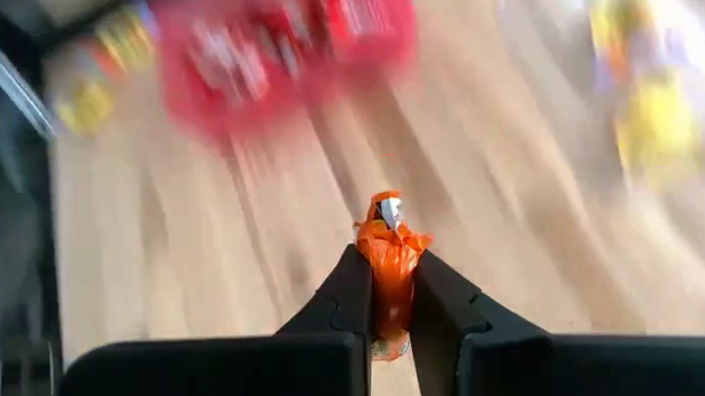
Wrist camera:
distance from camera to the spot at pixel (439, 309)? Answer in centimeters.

6.9cm

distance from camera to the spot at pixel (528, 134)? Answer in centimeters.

33.1cm

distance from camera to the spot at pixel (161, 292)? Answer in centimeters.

36.5cm

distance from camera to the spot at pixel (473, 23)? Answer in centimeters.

38.7cm

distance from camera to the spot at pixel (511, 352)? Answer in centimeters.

4.4cm

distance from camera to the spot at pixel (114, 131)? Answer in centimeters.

45.9cm

